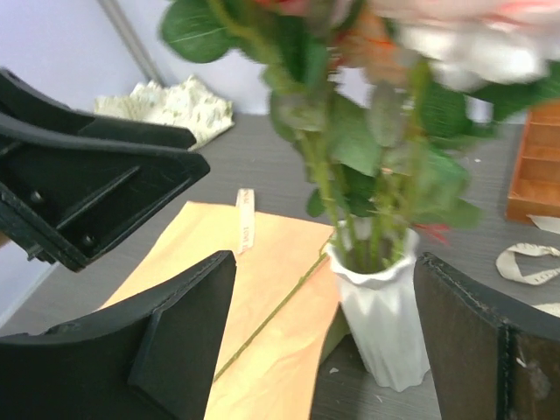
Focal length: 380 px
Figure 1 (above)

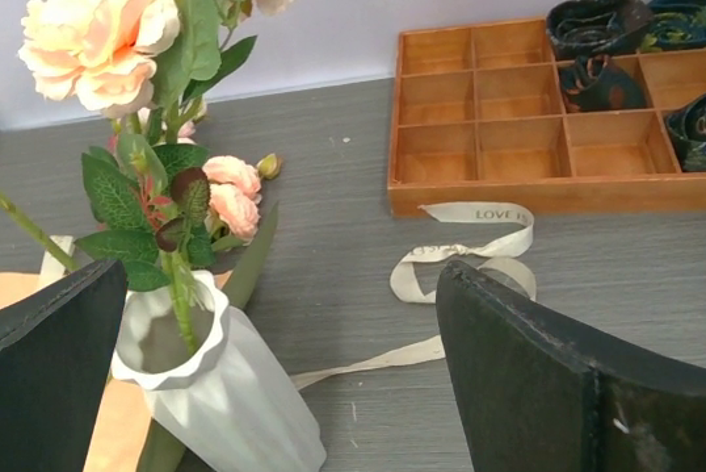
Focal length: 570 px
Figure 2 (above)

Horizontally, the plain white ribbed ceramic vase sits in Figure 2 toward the left.
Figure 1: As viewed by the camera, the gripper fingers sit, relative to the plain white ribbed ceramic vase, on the left.
